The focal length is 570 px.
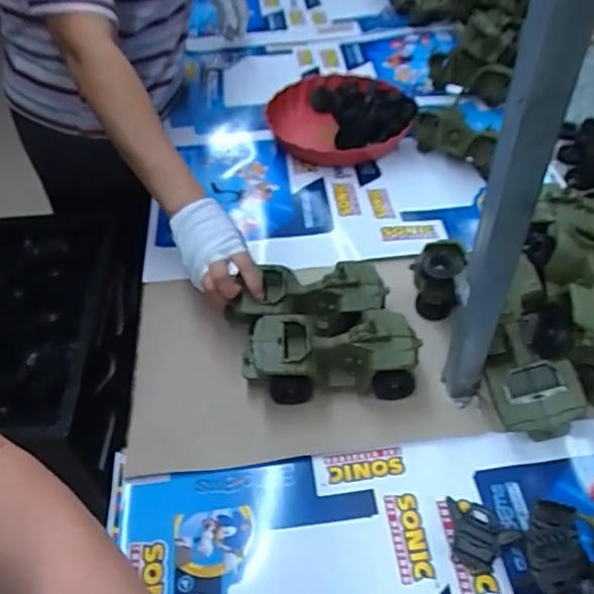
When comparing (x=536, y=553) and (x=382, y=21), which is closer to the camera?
(x=536, y=553)

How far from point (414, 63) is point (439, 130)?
302mm

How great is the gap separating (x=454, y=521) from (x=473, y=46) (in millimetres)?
836

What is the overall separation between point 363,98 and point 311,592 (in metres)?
0.765

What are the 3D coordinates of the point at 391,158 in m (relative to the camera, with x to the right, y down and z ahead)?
(0.152, -0.224, 0.924)

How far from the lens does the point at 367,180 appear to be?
0.911 metres

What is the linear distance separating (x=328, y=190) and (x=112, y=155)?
0.346 meters

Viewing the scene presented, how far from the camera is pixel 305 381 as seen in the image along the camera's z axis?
0.613 meters

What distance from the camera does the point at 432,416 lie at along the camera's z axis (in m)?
0.623

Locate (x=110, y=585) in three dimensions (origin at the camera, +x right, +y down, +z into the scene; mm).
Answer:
(-89, 138, 274)

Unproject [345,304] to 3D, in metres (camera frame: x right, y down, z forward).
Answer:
(0.056, 0.009, 0.661)

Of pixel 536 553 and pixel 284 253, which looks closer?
pixel 536 553

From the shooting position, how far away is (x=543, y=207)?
2.411ft

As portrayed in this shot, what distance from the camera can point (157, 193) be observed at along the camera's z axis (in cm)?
67.8

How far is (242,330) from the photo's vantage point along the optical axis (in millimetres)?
695

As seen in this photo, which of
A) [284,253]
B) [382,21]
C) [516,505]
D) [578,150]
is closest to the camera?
[516,505]

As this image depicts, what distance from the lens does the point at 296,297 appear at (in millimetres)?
675

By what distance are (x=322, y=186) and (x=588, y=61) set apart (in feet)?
2.133

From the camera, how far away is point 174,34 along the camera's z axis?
2.972 feet

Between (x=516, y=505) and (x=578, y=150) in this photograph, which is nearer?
(x=516, y=505)

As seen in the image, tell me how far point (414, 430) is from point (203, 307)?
0.291 metres

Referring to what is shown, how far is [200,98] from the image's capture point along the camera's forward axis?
3.435 ft

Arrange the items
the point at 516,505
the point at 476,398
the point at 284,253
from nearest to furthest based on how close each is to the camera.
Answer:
the point at 516,505
the point at 476,398
the point at 284,253
